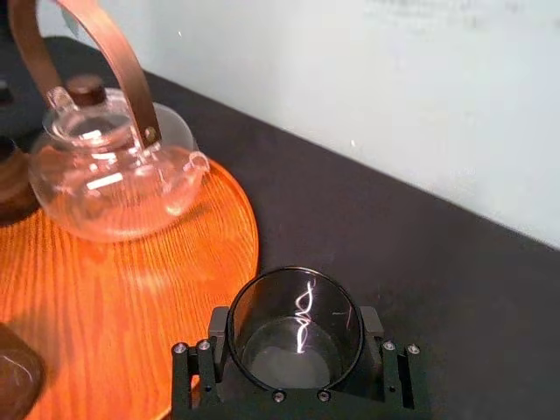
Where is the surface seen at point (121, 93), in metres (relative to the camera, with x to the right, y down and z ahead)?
(-0.139, -0.106, 0.297)

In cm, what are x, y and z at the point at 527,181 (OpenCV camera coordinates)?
(21.0, -2.9, 29.2)

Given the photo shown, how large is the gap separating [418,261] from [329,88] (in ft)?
0.659

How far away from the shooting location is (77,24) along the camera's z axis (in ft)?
2.263

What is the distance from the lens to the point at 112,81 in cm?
56.5

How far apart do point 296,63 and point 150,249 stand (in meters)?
0.249

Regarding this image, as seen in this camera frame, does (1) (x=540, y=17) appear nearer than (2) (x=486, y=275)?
Yes

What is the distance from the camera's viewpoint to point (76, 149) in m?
0.263

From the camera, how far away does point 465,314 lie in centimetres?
25.8

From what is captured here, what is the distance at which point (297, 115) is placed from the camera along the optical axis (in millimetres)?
420

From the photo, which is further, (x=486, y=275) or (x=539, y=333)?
(x=486, y=275)

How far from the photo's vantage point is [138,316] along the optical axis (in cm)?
25.7

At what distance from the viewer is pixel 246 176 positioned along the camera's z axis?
37.9 centimetres

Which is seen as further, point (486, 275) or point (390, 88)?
point (390, 88)

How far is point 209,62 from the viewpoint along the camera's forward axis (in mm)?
470

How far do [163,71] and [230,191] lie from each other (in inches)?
12.95

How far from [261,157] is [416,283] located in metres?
0.220

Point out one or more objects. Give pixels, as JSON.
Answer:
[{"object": "glass", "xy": [293, 336]}]
